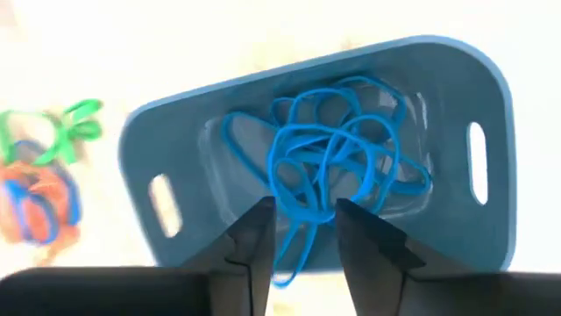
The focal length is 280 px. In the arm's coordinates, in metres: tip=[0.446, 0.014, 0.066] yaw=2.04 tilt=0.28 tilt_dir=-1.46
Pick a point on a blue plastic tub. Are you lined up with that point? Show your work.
Blue plastic tub: pixel (450, 82)
Going straight down, the gripper lands at: (323, 171)
Gap right in the image ≈ 0.052 m
Gap up in the image ≈ 0.047 m
Image right, in the arm's axes = (cos(yaw), sin(yaw)) = (cos(2.04), sin(2.04)) = (-0.452, 0.892)
Image up, in the arm's axes = (-sin(yaw), cos(yaw)) = (-0.892, -0.452)
Move = gap right · image right + gap up · image up = 0.052 · (-0.452, 0.892) + 0.047 · (-0.892, -0.452) = (-0.065, 0.025) m
Goal = tip + move = (0.446, 0.014) + (-0.065, 0.025) = (0.381, 0.039) m
Distance to move = √((-0.065)² + 0.025²) = 0.070 m
Lined up (within 0.02 m)? 0.070 ≥ 0.02, so no
